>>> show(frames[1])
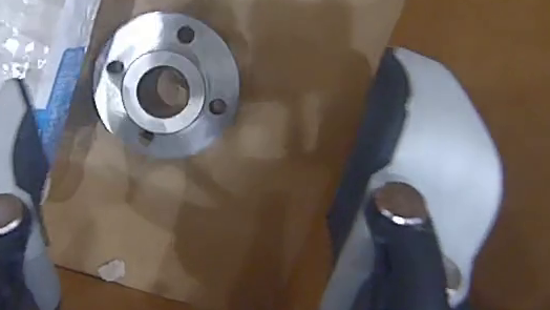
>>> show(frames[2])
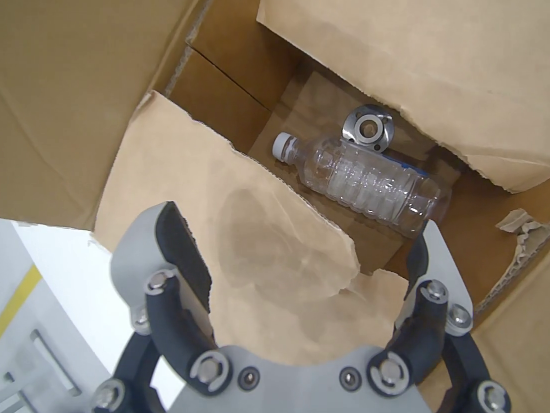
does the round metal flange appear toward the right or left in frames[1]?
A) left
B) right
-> A
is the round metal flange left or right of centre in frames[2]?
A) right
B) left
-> A
